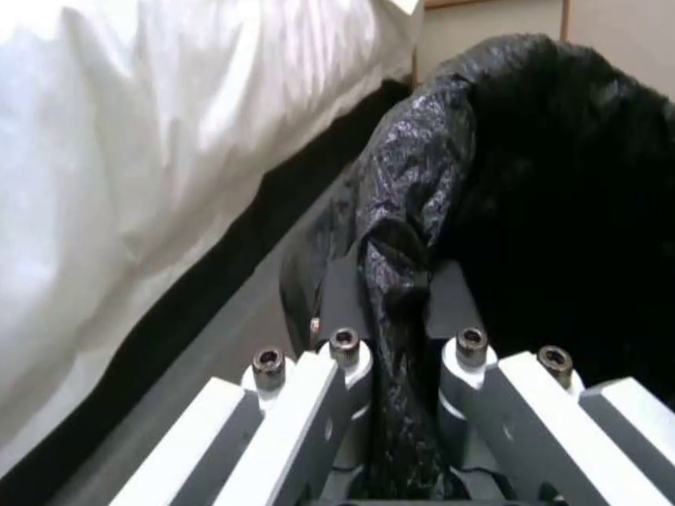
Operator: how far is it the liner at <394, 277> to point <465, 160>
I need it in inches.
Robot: 1.7 inches.
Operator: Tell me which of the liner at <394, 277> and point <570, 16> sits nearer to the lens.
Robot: The liner at <394, 277>.
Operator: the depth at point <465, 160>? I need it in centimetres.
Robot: 12.3 centimetres.
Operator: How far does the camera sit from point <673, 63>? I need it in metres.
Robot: 1.079 metres.
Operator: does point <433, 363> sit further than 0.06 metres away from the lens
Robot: Yes.
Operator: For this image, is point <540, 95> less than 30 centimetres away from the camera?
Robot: Yes.
